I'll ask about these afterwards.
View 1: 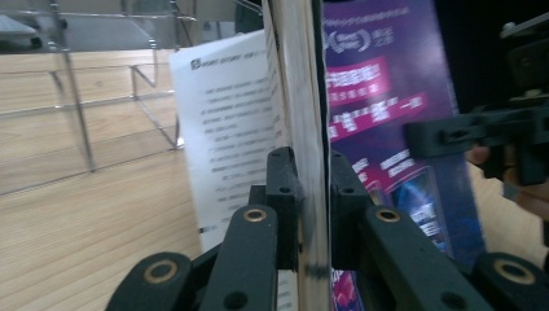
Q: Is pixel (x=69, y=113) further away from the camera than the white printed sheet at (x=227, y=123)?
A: yes
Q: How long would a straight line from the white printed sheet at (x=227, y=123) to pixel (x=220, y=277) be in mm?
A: 137
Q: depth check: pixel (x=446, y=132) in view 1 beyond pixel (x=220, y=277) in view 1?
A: yes
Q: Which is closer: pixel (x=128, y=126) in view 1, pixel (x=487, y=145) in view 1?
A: pixel (x=487, y=145) in view 1
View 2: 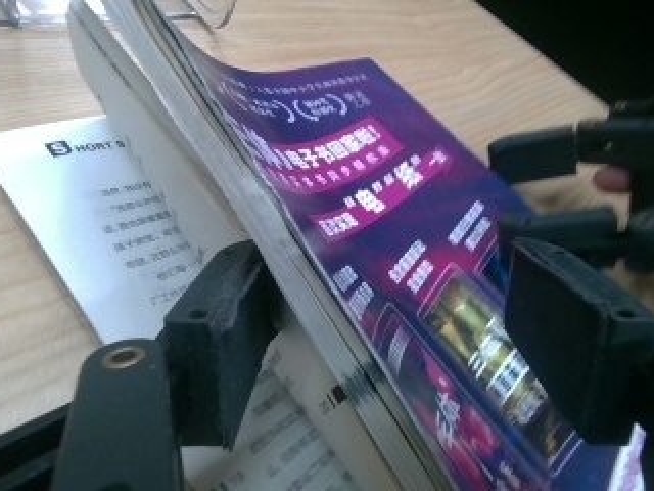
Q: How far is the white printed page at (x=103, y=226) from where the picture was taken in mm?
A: 134
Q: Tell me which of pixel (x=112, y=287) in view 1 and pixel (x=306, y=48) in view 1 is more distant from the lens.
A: pixel (x=112, y=287) in view 1
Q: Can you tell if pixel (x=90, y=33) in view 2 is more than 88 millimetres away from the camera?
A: yes
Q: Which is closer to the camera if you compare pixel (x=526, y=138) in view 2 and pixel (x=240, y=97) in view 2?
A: pixel (x=240, y=97) in view 2
